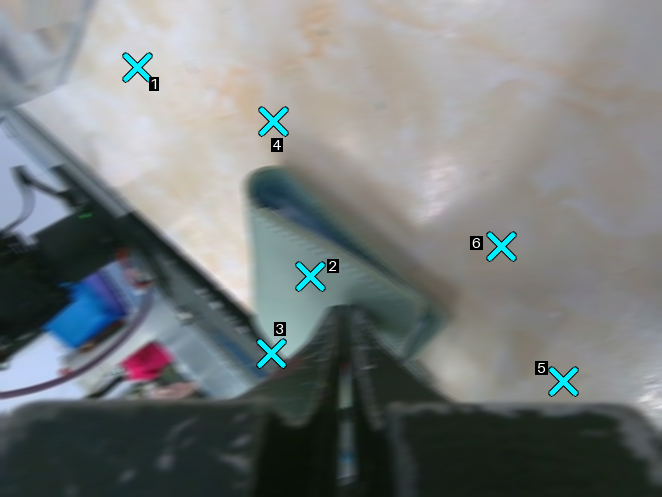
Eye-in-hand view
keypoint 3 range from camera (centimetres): 33.2
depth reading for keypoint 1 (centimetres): 19.6
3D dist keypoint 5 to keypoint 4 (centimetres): 11.2
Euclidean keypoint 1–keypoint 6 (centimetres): 17.3
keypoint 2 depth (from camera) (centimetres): 14.9
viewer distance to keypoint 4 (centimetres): 14.1
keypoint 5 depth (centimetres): 11.2
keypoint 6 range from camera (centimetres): 10.1
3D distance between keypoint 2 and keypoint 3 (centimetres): 19.8
